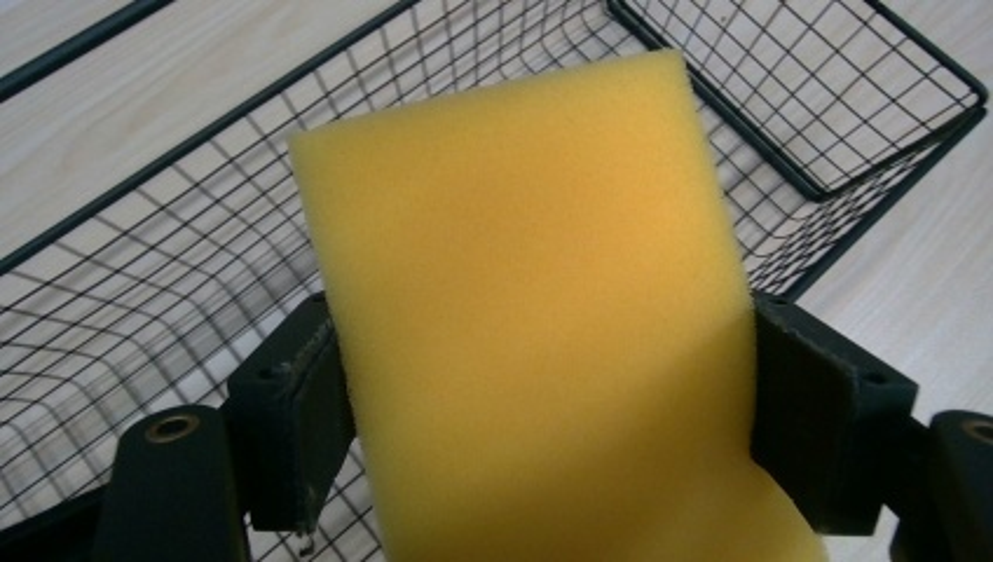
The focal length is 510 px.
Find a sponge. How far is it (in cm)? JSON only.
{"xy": [523, 235], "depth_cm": 7.7}
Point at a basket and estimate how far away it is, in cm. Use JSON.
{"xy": [153, 286], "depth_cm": 21.4}
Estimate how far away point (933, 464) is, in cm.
6.0
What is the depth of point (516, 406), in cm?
7.7
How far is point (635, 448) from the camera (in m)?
0.079
